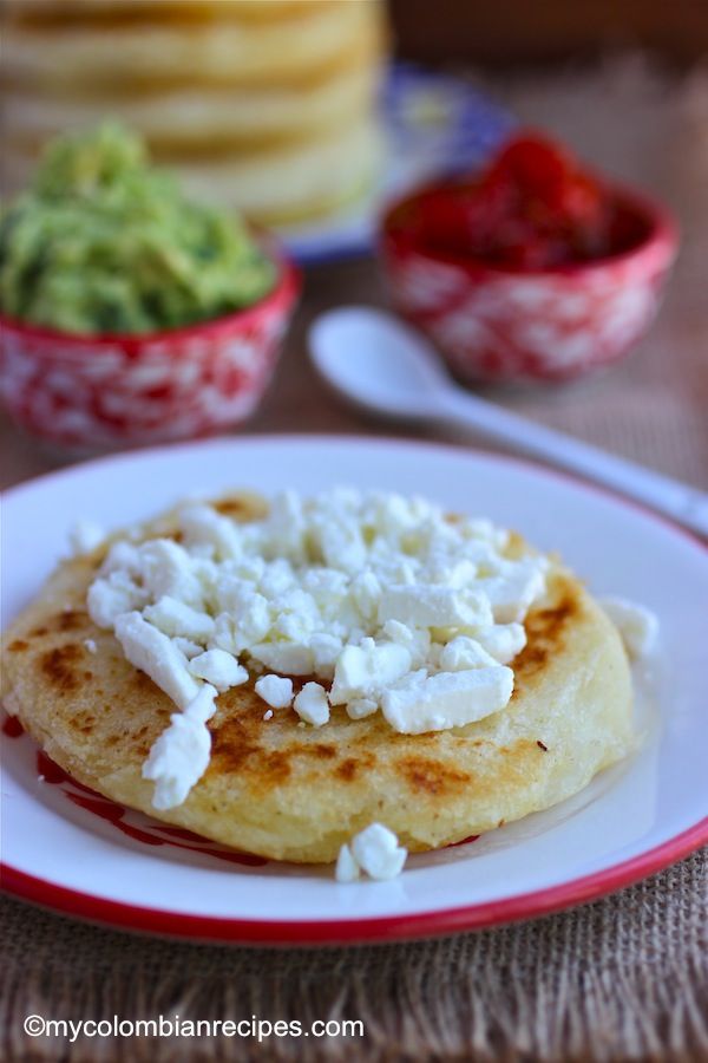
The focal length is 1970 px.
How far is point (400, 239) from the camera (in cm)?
50.0
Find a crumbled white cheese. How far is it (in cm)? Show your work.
Location: (325, 606)
Opposite edges: (87, 595), (523, 617)
Size in the image = √((523 − 87)² + (617 − 595)²) = 437 px
Physical size ≈ 7.7 cm
Depth = focal length × physical size / size in the image = 1970 × 7.7 / 437 = 34.7 cm
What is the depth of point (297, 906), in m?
0.31
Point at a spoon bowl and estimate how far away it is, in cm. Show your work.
Location: (378, 363)
Opposite edges: (314, 324), (441, 403)
Size in the image = √((441 − 314)² + (403 − 324)²) = 150 px
Physical size ≈ 3.7 cm
Depth = focal length × physical size / size in the image = 1970 × 3.7 / 150 = 48.6 cm
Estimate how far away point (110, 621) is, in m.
0.35
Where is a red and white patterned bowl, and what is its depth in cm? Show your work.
Location: (528, 300)
Opposite edges: (391, 295), (657, 300)
Size in the image = √((657 − 391)² + (300 − 295)²) = 266 px
Physical size ≈ 6.6 cm
Depth = focal length × physical size / size in the image = 1970 × 6.6 / 266 = 48.9 cm
